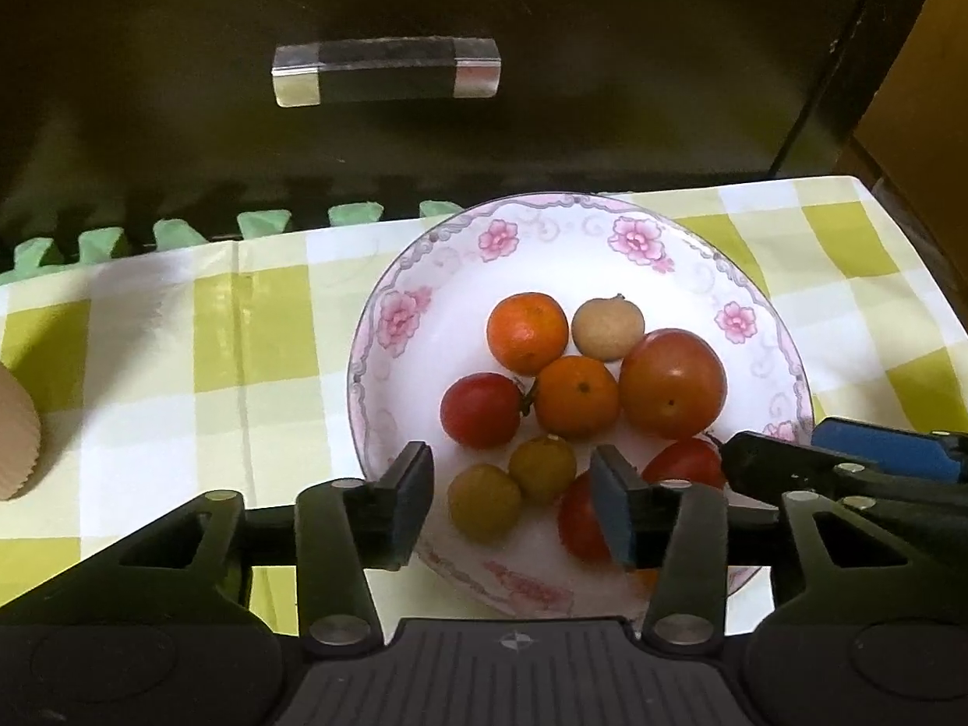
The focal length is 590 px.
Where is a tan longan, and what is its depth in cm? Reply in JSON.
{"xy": [607, 329], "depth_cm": 22.4}
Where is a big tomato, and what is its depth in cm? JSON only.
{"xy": [673, 379], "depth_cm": 20.2}
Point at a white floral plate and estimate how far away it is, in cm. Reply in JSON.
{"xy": [438, 295], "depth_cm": 23.4}
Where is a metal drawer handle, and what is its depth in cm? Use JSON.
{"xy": [386, 72], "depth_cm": 20.2}
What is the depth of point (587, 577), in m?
0.186
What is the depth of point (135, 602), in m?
0.057
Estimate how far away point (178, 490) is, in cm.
18.9
